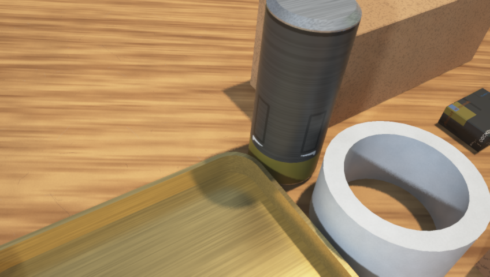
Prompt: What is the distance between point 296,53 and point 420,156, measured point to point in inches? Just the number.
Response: 5.0

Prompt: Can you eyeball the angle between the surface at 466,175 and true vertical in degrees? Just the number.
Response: 89

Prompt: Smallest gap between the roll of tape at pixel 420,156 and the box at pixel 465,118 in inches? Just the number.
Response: 2.8

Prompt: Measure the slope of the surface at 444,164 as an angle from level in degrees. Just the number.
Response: 90

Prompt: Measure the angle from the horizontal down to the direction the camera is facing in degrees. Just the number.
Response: 45

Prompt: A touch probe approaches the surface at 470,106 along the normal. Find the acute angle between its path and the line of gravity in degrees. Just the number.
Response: 0

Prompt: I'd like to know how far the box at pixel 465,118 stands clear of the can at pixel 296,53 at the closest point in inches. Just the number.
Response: 4.9

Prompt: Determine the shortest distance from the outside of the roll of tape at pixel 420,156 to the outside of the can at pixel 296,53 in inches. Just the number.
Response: 0.3

